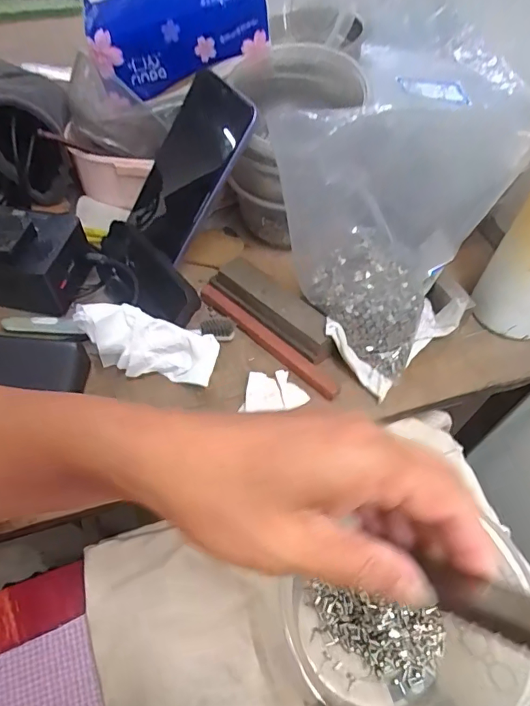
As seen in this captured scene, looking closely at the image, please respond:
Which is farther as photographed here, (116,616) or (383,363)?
(383,363)

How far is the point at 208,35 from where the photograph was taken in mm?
414

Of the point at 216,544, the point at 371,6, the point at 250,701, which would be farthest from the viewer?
the point at 371,6

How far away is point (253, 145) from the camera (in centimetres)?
36.7

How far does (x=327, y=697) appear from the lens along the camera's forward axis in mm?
251

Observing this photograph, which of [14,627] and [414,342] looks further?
[414,342]

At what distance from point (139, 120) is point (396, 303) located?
272 mm

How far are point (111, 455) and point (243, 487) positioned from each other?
0.047 metres

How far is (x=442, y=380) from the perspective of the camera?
14.96 inches

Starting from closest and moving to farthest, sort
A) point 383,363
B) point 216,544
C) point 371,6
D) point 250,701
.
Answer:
point 216,544 < point 250,701 < point 383,363 < point 371,6

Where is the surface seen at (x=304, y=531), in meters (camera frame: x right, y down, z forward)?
(0.013, 0.060, 0.144)

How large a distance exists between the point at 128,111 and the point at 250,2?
126mm

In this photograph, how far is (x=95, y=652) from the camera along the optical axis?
262mm

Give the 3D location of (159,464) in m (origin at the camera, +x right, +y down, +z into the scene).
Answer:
(-0.035, 0.038, 0.149)

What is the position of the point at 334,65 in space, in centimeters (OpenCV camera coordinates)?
(5.9, -23.5, 43.9)

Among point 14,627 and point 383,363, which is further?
point 383,363

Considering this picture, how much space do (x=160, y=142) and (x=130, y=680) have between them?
0.410 meters

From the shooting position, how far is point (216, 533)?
0.474ft

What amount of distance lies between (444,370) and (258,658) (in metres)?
0.261

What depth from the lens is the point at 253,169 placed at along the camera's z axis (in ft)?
1.270

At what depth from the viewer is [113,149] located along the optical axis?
0.436 meters

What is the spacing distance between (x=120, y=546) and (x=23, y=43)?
0.780 metres

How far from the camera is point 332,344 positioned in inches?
14.07
